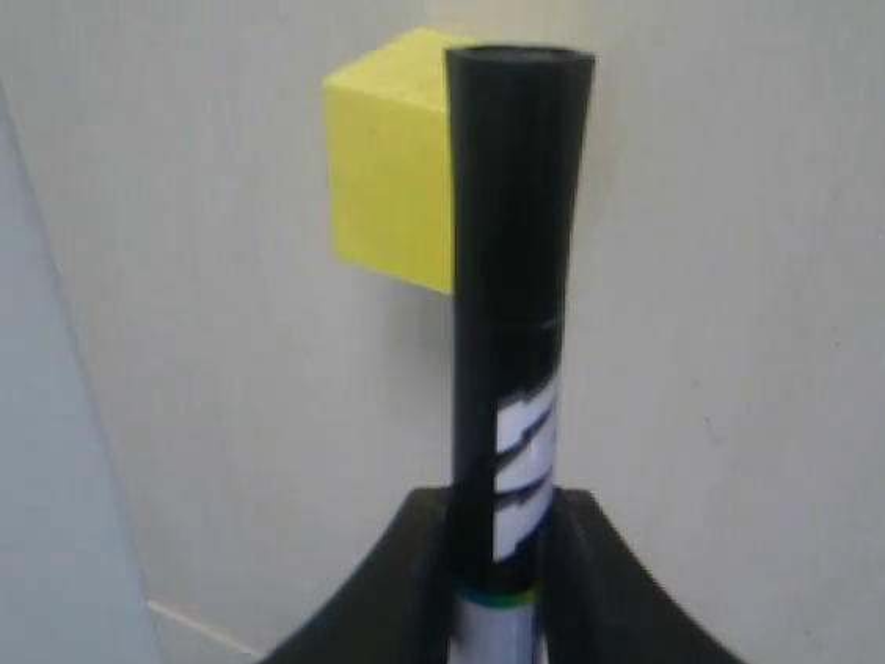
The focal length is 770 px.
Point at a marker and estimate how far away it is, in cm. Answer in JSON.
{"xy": [510, 314], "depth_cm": 8.6}
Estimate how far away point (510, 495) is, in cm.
9.6
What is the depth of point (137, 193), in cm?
36.1
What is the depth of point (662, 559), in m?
0.362
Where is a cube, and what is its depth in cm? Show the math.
Pixel: (389, 175)
Opposite edges: (380, 270), (401, 34)
Size in the image = √((401 − 380)² + (270 − 34)²) = 237 px
Actual size ≈ 7.5 cm
Distance from the camera = focal length × actual size ÷ size in the image = 770 × 7.5 ÷ 237 = 24.4 cm
